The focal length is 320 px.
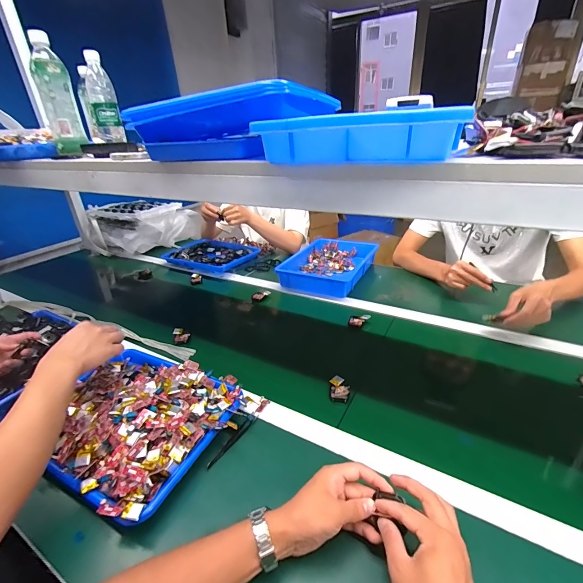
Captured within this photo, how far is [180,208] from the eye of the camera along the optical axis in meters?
1.383

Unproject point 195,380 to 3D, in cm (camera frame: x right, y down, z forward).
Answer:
(-17.5, 16.2, 58.1)

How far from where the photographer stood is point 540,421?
834 mm

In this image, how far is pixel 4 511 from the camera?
1.148ft

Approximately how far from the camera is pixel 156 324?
4.135 feet

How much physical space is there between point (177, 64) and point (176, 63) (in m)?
0.024

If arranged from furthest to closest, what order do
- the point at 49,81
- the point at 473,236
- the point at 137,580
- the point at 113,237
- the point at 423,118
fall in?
1. the point at 113,237
2. the point at 473,236
3. the point at 49,81
4. the point at 137,580
5. the point at 423,118

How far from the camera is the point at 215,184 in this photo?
446 mm

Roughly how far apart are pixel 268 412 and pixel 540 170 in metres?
0.503

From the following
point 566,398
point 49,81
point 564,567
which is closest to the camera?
point 564,567

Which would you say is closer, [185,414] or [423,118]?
[423,118]

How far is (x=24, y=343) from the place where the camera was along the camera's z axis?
618 millimetres

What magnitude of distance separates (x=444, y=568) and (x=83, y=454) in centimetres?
46.7

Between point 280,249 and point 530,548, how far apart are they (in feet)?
3.432

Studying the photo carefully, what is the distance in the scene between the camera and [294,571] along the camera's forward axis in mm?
362

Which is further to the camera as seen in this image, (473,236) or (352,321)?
(473,236)

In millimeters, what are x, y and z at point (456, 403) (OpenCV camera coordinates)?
(557, 379, 1074)

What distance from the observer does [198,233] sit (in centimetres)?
146.9

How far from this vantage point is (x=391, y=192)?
1.078ft

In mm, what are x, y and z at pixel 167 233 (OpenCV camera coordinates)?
(-523, -244, 1342)

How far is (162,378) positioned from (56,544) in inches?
10.05

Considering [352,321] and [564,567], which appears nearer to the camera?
[564,567]

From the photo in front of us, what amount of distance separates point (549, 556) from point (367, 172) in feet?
1.591
